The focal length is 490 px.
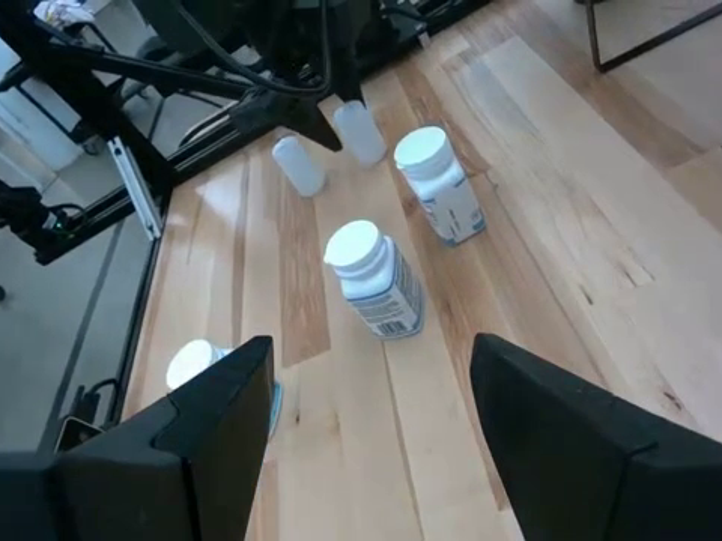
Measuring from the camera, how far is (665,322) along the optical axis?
0.946 feet

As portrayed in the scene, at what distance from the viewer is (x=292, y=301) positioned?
45.0cm

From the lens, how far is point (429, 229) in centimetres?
42.5

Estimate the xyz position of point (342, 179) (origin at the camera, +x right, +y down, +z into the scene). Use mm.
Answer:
(-21, -100, 536)

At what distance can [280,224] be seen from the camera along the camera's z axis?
21.15 inches

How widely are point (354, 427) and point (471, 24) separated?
51.7cm

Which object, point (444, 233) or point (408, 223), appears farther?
point (408, 223)

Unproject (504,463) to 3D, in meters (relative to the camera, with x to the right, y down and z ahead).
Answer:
(0.026, 0.036, 0.092)

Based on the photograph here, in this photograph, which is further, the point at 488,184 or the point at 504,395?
the point at 488,184

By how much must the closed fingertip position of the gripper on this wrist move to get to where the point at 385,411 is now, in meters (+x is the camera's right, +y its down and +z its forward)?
(0.014, 0.077, 0.225)

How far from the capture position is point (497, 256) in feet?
1.23

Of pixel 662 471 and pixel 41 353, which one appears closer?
pixel 662 471

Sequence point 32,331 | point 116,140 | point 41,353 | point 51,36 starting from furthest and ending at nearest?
point 32,331, point 41,353, point 116,140, point 51,36

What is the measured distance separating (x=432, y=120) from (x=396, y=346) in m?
0.27

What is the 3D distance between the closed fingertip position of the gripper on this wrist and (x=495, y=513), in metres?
0.20

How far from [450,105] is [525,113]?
0.09 m

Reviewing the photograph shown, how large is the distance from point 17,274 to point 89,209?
3160 millimetres

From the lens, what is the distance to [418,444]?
0.31 metres

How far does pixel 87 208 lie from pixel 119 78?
9.73 inches

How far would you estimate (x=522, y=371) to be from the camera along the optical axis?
8.6cm

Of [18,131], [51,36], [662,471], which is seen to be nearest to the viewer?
[662,471]

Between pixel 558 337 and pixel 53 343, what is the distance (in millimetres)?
2744

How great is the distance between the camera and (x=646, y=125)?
0.38 m

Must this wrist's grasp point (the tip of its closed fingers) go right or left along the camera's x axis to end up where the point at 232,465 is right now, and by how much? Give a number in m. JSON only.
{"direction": "left", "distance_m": 0.023}

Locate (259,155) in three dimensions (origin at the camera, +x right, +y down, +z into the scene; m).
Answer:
(-0.142, -0.160, 0.673)

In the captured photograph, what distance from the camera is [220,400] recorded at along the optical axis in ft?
0.23

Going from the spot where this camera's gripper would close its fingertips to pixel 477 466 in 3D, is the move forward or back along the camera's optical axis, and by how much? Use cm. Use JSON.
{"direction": "forward", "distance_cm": 17.6}
